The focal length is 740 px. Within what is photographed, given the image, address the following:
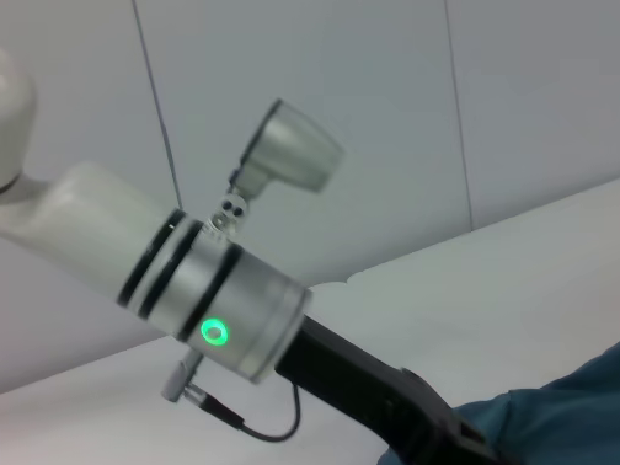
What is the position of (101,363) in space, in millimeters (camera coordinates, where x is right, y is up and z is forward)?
(-218, -137, 779)

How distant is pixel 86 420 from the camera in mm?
665

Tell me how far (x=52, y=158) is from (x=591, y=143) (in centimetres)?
70.9

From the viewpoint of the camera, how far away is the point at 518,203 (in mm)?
1007

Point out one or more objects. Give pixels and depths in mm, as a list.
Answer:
- shirt (616, 399): 531 mm

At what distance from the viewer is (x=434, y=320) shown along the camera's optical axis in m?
0.73

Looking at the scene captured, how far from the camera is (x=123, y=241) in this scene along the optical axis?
1.302ft

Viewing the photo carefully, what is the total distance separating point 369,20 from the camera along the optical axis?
85.1cm

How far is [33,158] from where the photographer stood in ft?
2.40

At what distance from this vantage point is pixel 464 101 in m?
0.93

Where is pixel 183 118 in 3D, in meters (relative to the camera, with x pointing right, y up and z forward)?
(-0.134, 0.121, 0.786)

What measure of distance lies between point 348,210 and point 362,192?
28 mm

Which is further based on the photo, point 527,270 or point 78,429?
point 527,270

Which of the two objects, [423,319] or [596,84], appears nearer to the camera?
[423,319]

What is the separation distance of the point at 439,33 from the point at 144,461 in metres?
0.59

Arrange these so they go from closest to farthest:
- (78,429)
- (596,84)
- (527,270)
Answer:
(78,429) < (527,270) < (596,84)

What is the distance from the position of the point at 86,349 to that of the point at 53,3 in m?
0.36

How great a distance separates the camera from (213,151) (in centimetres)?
80.8
